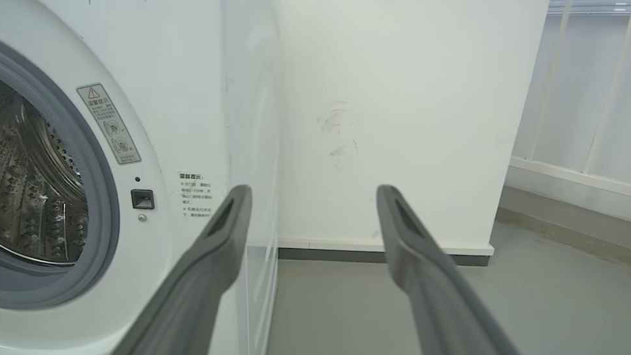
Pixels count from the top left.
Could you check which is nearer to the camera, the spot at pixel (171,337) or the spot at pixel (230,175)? spot at pixel (171,337)
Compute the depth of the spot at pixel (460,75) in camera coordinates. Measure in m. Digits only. 0.89
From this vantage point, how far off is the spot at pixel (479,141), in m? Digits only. 0.96
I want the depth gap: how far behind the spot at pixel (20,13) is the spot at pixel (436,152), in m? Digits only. 0.69
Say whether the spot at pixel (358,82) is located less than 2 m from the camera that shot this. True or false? true
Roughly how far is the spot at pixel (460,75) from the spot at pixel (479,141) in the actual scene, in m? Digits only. 0.21
